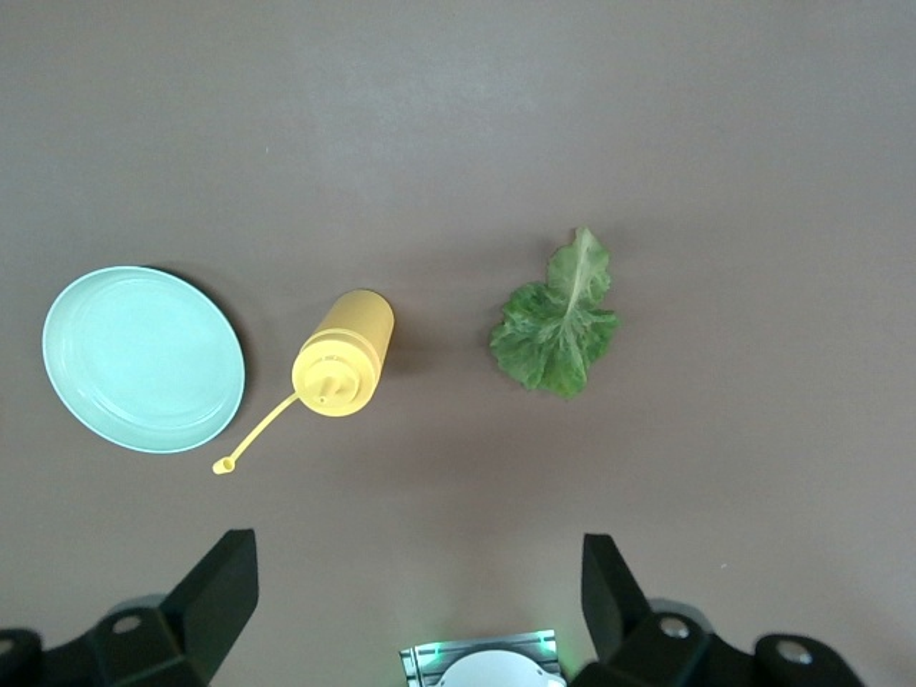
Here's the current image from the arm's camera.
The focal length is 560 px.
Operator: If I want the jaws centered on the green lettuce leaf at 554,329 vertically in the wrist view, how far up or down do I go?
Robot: Roughly 3.0 cm up.
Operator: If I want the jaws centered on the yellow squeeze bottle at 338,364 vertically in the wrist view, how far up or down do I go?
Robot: Roughly 1.9 cm up.
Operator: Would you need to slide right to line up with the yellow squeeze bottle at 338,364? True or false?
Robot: False
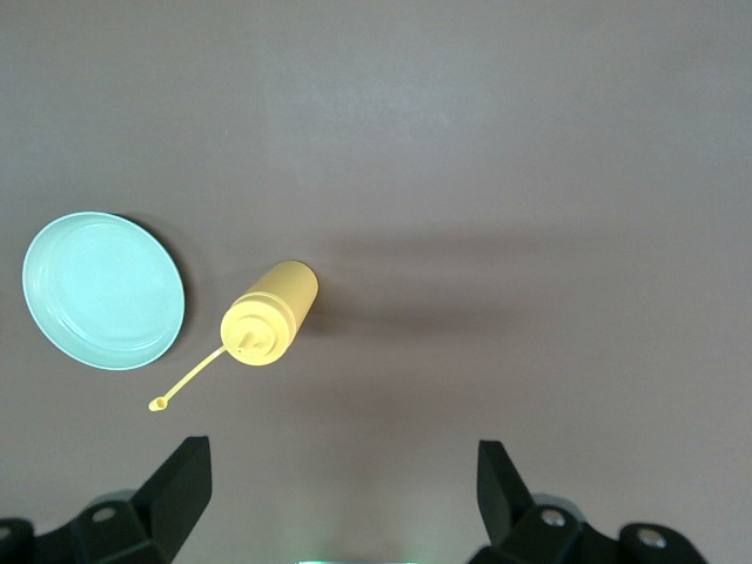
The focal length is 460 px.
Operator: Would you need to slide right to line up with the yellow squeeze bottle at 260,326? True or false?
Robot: False
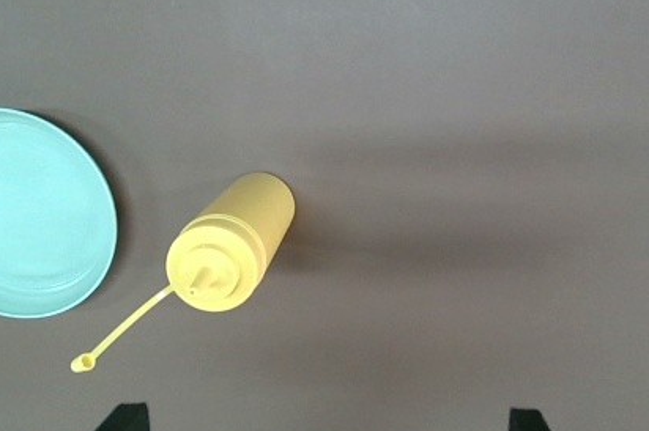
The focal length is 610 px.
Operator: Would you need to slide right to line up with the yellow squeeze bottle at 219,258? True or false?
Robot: False
